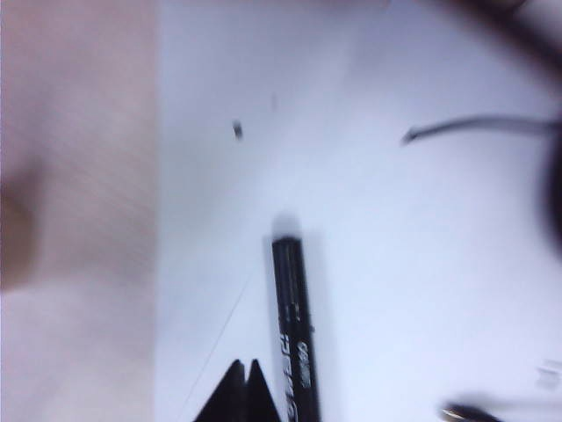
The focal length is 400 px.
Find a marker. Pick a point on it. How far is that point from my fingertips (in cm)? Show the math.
Where the fingertips would meet: pixel (248, 365), depth ≈ 9.6 cm
Marker: pixel (295, 329), depth ≈ 19.3 cm
Forward = object depth − fingertip depth = 19.3 − 9.6 = 9.7 cm
Right of the fingertips ≈ 1.3 cm
Down from the fingertips ≈ 2.0 cm
Straight-line distance = √(forward² + right² + down²) = √(9.7² + 1.3² + 2.0²) = 10.0 cm
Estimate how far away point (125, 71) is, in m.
0.193
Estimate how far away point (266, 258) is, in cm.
20.4
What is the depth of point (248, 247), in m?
0.203
